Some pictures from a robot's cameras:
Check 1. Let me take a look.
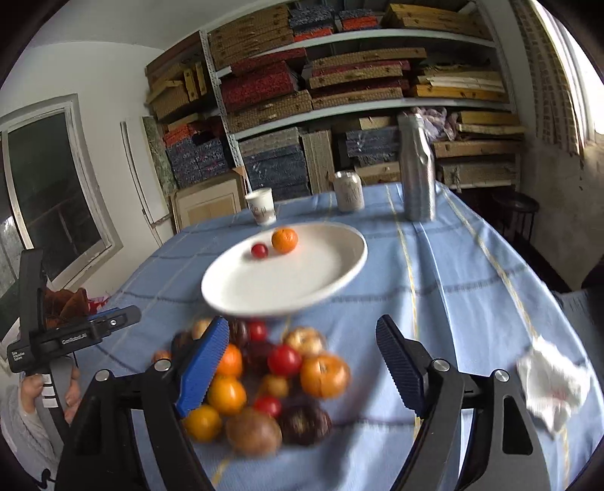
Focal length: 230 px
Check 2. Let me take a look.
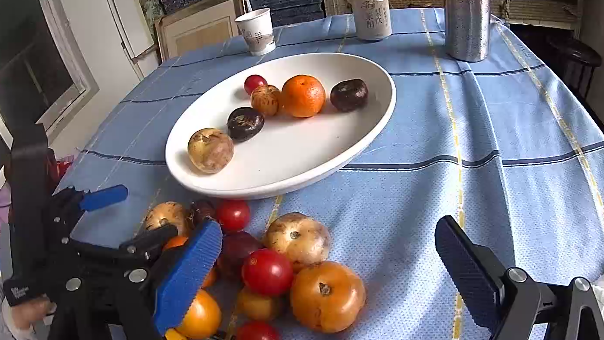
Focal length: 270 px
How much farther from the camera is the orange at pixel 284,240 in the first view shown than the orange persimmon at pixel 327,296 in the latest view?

275 mm.

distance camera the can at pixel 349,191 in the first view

504 mm.

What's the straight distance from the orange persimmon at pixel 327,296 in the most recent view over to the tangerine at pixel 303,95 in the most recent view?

192 mm.

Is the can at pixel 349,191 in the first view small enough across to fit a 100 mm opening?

Yes.

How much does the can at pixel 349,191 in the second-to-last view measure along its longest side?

98 mm.

